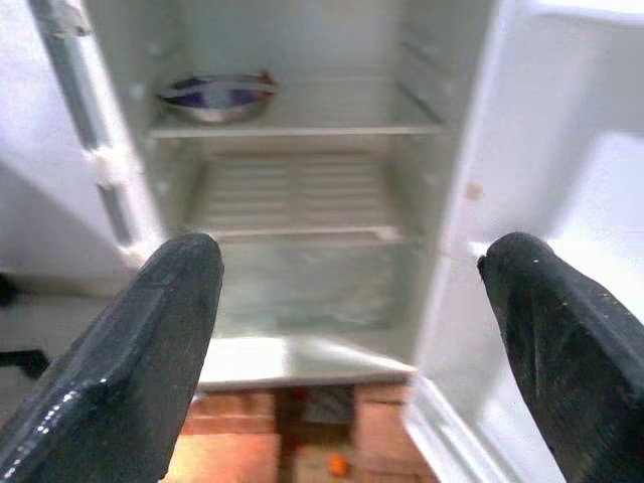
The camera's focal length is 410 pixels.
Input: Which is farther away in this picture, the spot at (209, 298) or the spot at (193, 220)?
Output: the spot at (193, 220)
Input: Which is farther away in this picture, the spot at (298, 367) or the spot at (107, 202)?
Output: the spot at (298, 367)
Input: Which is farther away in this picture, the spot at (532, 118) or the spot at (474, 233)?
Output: the spot at (474, 233)
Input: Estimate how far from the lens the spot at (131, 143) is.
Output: approximately 45.4 cm
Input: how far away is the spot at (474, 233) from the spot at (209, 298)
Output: approximately 30.8 cm
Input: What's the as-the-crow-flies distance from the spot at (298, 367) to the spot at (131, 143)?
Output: approximately 44.5 cm
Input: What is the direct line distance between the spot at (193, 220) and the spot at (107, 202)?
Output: approximately 16.7 cm
